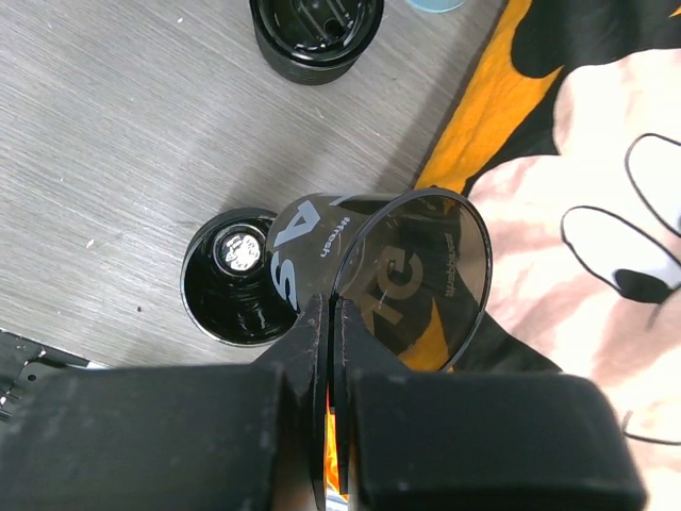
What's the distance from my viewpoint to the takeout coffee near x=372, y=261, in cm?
About 20.5 centimetres.
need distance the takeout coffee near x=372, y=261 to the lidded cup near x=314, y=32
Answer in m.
About 0.193 metres.
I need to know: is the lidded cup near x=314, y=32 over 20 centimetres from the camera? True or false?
True.
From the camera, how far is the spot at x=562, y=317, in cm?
About 22.6 centimetres.
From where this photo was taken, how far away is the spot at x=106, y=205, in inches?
About 13.5 inches.
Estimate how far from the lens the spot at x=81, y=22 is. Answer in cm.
About 31.0 centimetres.
